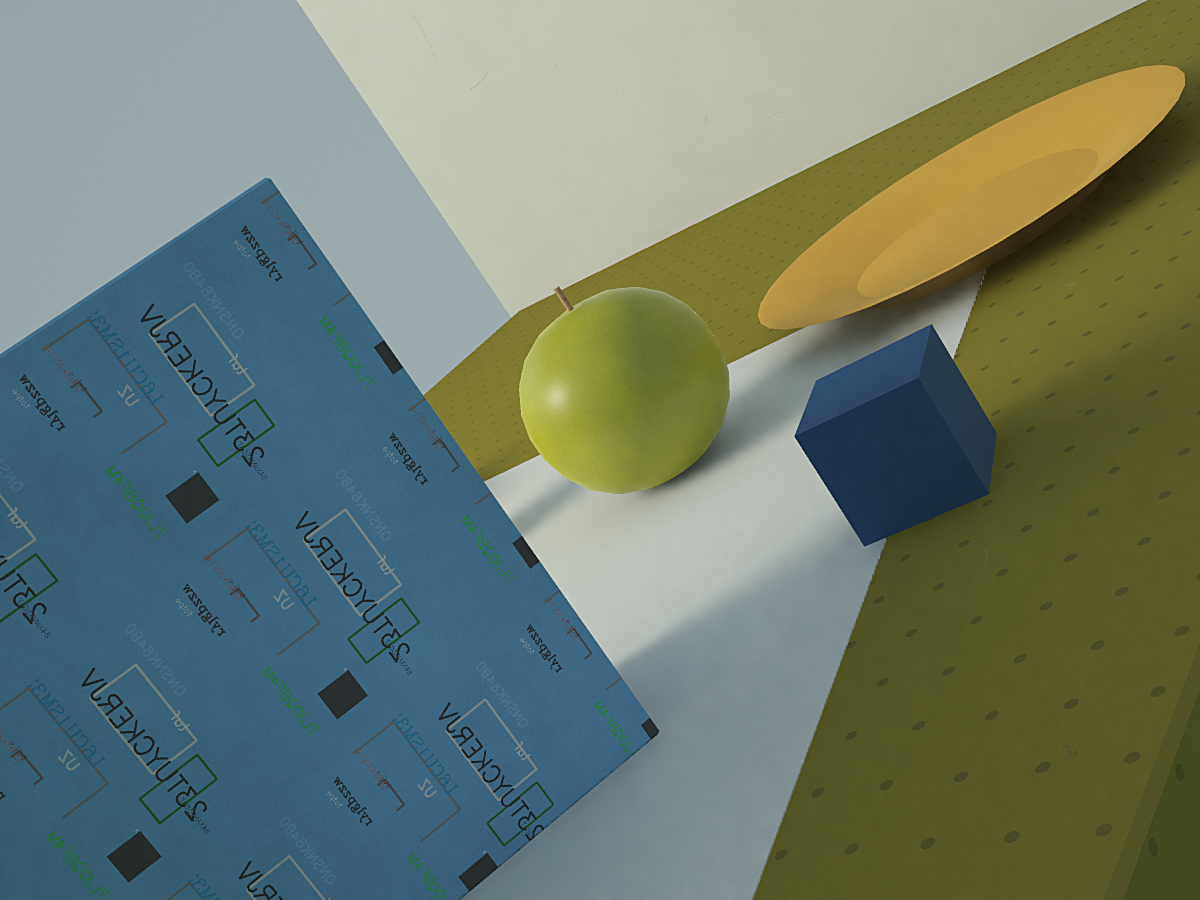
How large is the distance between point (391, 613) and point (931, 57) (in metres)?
0.675

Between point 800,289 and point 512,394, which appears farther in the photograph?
point 512,394

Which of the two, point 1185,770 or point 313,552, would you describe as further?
point 313,552

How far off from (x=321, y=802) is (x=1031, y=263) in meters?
0.335

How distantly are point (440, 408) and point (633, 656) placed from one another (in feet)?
2.007

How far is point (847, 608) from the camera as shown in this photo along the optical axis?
0.394 m

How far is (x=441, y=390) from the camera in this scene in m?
1.110

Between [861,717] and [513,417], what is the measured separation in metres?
0.544

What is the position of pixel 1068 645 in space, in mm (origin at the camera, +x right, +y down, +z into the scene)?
(100, 42, 317)

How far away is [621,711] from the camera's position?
1.280ft

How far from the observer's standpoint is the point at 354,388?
363 mm

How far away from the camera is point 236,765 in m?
0.358

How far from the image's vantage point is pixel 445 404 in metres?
1.046

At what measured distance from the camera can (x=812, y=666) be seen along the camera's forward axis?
1.236 ft

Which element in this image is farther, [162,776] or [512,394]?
[512,394]

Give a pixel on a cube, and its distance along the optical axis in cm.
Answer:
[898, 437], 40.3 cm

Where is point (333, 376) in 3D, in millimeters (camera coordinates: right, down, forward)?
(-64, -18, 361)

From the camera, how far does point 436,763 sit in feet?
1.228
